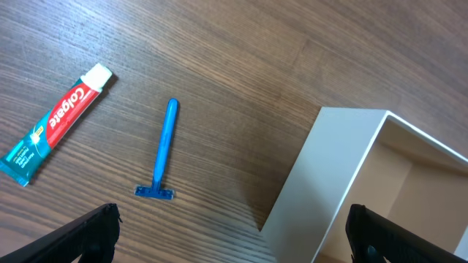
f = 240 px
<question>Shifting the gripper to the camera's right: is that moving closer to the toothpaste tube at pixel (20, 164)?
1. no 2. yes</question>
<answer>1. no</answer>
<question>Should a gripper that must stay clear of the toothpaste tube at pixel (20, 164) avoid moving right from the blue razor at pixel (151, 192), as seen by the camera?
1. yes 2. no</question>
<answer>2. no</answer>
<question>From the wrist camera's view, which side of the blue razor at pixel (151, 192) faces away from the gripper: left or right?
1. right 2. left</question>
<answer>2. left</answer>
